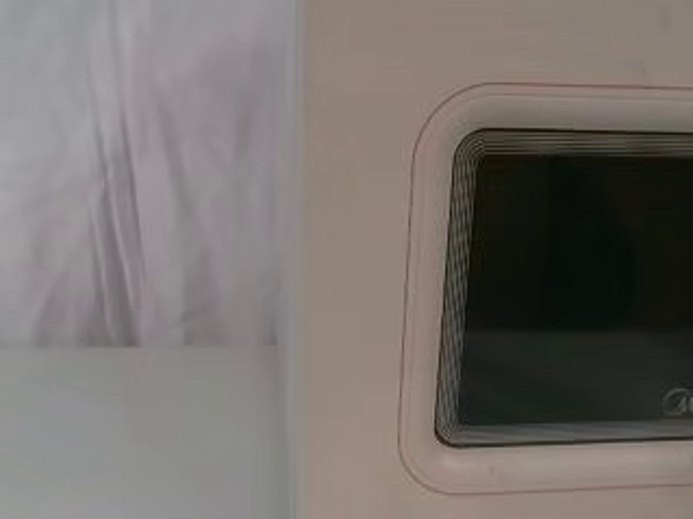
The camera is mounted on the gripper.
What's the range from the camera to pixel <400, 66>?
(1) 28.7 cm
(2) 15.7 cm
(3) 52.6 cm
1
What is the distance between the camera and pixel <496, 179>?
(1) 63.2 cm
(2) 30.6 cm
2
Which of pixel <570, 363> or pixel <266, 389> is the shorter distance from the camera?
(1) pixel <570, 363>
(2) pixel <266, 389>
1
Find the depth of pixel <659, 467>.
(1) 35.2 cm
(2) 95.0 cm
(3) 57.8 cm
1
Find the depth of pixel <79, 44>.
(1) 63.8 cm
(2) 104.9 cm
1
